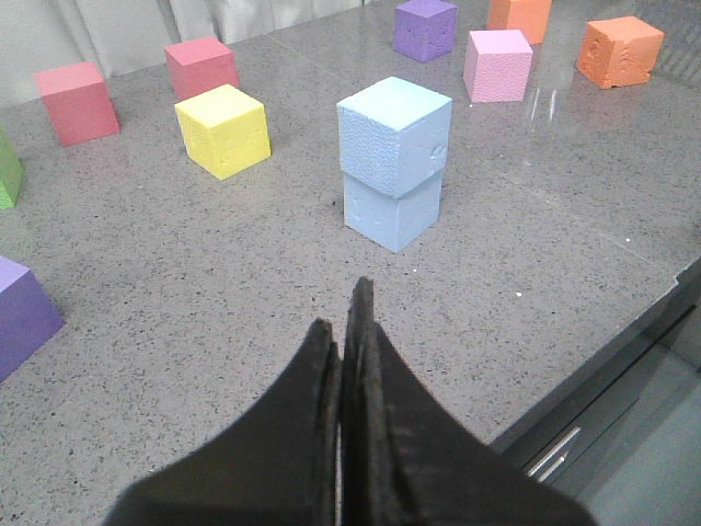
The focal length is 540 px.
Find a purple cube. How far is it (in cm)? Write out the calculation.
Position in the image: (424, 22)
Endpoints: (394, 28), (454, 32)
Size in pixels = √((454 - 394)² + (32 - 28)²) = 60 px
Actual size ≈ 8.0 cm
Depth = focal length · actual size / size in pixels = 540 · 8.0 / 60 = 72.0 cm
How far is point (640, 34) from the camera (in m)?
0.615
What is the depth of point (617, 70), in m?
0.634
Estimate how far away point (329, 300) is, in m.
0.406
